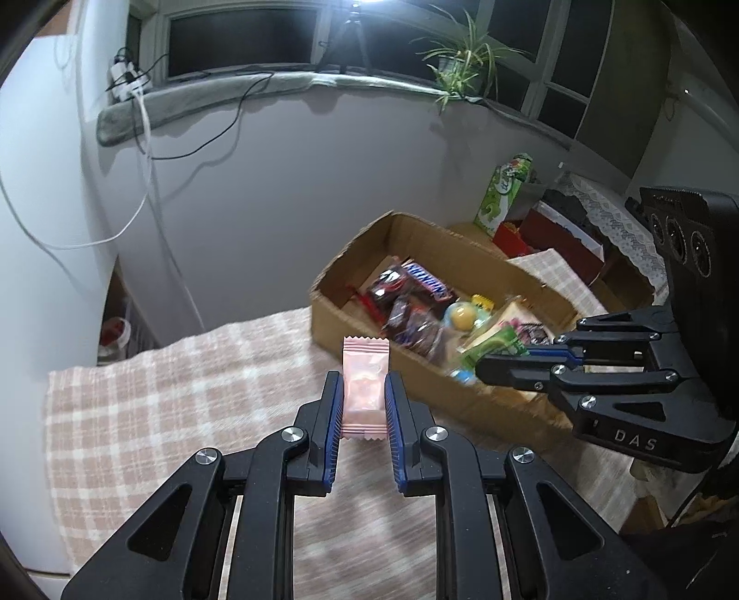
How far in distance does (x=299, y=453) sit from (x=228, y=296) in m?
0.730

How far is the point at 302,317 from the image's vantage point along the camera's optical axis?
27.5cm

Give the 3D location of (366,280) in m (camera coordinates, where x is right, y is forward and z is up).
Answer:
(0.002, 0.314, 0.029)

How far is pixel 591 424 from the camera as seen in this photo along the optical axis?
7.8 centimetres

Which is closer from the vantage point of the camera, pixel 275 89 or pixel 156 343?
pixel 275 89

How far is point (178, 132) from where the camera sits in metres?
0.369

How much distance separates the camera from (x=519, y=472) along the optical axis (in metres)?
0.058

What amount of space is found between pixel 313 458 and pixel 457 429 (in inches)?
7.37

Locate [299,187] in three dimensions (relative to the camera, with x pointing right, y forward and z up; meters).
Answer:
(-0.144, 0.587, 0.269)

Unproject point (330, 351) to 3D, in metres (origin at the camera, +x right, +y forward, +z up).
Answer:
(-0.030, 0.250, -0.040)

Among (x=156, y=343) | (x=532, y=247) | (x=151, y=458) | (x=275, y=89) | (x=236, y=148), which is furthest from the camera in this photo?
(x=532, y=247)

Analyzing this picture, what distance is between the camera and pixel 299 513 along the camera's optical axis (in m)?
0.159

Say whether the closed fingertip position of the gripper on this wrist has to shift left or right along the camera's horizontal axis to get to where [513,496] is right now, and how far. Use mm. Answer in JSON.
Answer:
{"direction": "right", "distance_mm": 40}

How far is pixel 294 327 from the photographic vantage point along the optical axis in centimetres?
26.6

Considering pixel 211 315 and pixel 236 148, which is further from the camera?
pixel 211 315

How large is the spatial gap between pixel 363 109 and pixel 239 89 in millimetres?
266

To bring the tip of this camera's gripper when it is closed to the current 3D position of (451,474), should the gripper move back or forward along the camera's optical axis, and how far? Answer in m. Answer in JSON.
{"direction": "back", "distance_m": 0.069}

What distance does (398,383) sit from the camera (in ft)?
0.359

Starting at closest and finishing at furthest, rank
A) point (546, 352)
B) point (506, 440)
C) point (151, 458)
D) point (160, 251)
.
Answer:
point (546, 352), point (151, 458), point (506, 440), point (160, 251)

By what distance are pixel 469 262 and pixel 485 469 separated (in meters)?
0.277

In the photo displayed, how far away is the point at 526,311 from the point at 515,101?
211.7cm

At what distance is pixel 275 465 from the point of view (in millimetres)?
64

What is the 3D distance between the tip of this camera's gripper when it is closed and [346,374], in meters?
0.010

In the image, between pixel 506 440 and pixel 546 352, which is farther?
pixel 506 440

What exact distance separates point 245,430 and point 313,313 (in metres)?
0.109

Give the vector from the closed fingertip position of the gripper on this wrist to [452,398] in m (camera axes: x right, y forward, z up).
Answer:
(0.068, 0.072, -0.035)

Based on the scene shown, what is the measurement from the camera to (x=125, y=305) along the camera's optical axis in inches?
20.26
